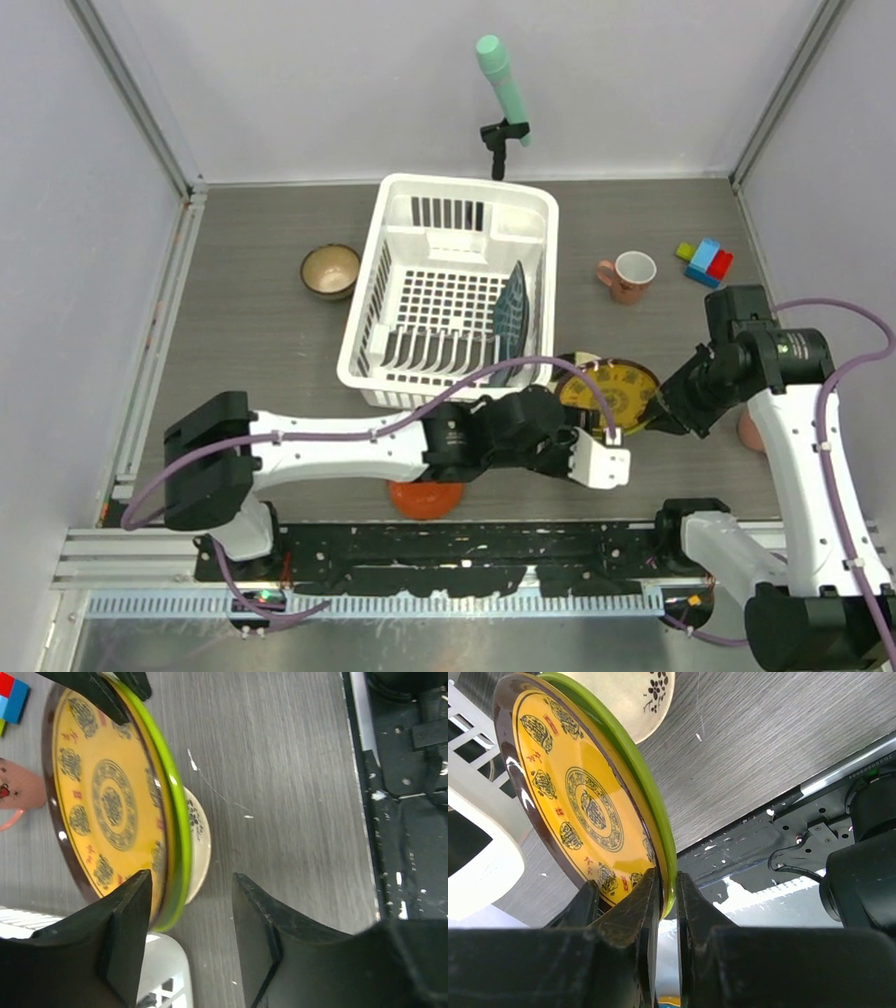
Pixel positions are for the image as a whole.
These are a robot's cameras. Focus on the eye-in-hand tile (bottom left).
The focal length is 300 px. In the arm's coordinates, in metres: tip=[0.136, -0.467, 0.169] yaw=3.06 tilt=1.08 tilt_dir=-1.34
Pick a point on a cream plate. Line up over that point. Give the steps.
Cream plate: pixel (201, 836)
Spot straight below the gripper: (189, 878)
Offset right in the image ≈ -0.067 m, ignoring height (the point only appears right of the landing spot because of the viewpoint)
Offset up in the image ≈ 0.041 m
Image right, in the arm's axes = (cos(yaw), sin(yaw)) = (cos(3.06), sin(3.06)) = (-0.997, 0.082)
Image up, in the arm's axes = (-sin(yaw), cos(yaw)) = (-0.082, -0.997)
Move = offset right * image right + offset up * image up = -0.067 * (-0.997, 0.082) + 0.041 * (-0.082, -0.997) = (0.063, -0.046) m
New position = tip + move = (0.136, -0.467) + (0.063, -0.046) = (0.199, -0.513) m
Length of the move = sqrt(0.063^2 + (-0.046)^2) = 0.078 m
Lined up to begin with (within 0.02 m)? 0.078 >= 0.02, so no
